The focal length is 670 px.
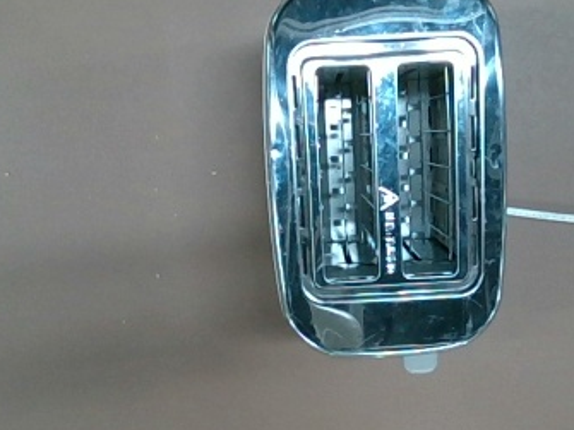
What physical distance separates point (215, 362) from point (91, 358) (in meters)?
0.118

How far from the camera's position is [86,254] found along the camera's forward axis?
2.046 ft

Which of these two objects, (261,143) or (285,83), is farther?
(261,143)

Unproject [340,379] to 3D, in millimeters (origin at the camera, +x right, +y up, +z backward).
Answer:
(51, -159, -631)

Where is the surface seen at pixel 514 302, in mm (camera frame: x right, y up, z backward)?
(216, -83, -616)

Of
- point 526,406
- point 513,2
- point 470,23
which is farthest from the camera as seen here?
point 526,406

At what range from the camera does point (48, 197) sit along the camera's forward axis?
61.8 centimetres

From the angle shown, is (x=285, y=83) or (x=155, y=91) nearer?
(x=285, y=83)

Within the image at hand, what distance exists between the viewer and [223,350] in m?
0.631

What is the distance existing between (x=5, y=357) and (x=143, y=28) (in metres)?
0.335

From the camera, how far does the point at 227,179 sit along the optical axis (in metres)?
0.612

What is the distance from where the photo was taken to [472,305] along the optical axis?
436 mm

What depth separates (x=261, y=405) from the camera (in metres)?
0.636

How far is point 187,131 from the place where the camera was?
60.8 cm

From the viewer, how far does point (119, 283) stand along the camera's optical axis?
62.6cm

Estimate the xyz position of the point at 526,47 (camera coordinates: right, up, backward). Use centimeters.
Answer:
(21.4, 15.0, -59.0)

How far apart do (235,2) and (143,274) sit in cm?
26.1

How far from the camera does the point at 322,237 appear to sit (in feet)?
1.453

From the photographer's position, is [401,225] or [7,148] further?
[7,148]

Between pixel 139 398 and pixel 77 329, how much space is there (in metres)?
0.088

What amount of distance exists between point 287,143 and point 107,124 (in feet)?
0.798

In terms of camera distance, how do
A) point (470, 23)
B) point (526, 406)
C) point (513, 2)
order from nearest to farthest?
point (470, 23) < point (513, 2) < point (526, 406)

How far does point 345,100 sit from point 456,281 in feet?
0.479
